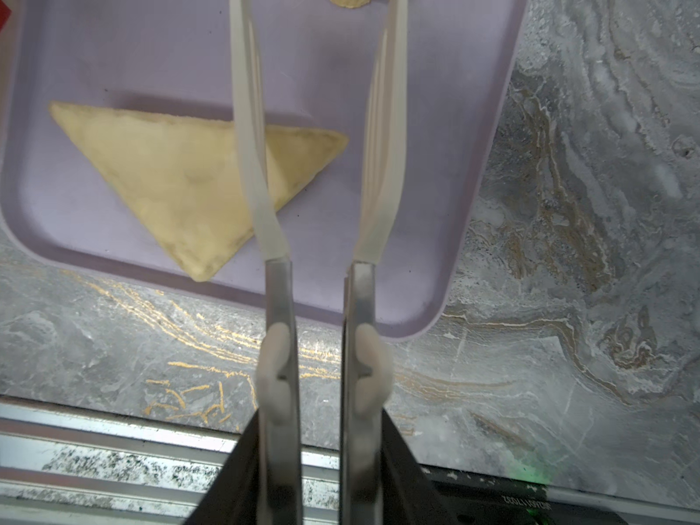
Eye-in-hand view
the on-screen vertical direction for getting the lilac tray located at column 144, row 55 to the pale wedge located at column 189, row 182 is down
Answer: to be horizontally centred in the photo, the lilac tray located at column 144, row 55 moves right.
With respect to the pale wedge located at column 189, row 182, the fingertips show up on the right side of the frame.
